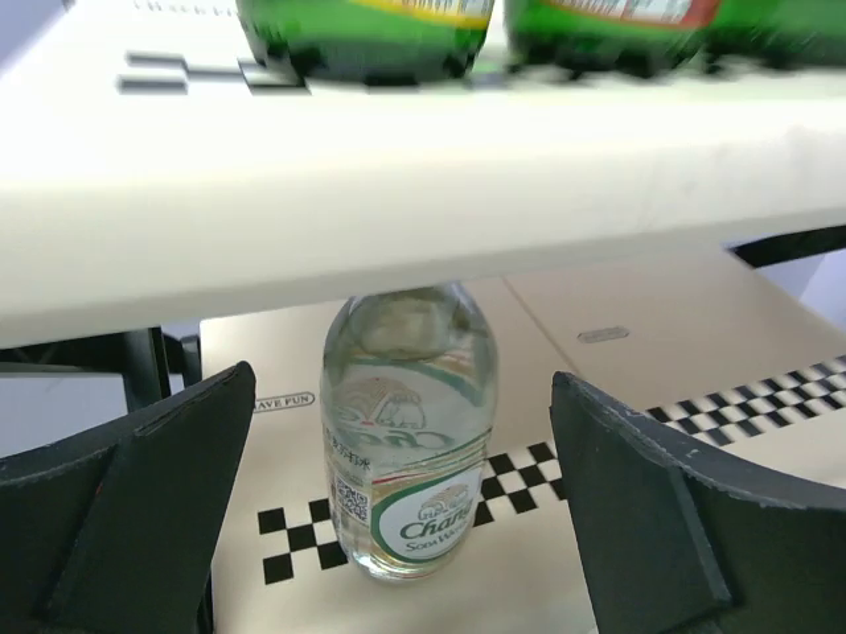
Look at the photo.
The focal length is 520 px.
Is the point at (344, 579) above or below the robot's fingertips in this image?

below

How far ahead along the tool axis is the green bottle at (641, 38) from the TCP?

6.6 centimeters

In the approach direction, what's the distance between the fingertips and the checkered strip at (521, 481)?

2.7 centimeters

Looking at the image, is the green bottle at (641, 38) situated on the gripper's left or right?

right

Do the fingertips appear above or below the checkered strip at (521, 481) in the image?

above

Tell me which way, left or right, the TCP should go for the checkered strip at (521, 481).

right

